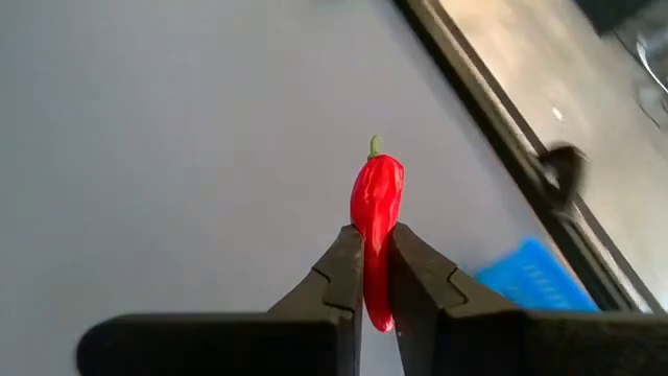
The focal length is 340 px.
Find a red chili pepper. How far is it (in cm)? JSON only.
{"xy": [379, 183], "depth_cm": 10.4}
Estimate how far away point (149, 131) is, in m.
0.235
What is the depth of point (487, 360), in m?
0.044
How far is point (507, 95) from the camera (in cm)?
174.1
